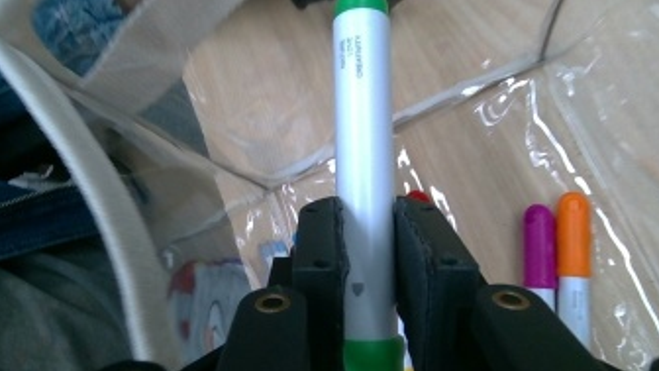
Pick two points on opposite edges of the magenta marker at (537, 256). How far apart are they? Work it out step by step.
True size ≈ 1.6 cm
Opposite edges: (525, 257), (556, 256)
Apparent size = √((556 - 525)² + (257 - 256)²) = 31 px
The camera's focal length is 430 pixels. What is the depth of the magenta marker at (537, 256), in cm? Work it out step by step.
Depth = focal length · true size / apparent size = 430 · 1.6 / 31 = 22.2 cm
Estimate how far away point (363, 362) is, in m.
0.095
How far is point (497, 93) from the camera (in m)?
0.270
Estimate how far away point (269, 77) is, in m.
0.319
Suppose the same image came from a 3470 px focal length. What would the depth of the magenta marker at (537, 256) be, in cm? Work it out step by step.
Depth = focal length · true size / apparent size = 3470 · 1.6 / 31 = 179.1 cm
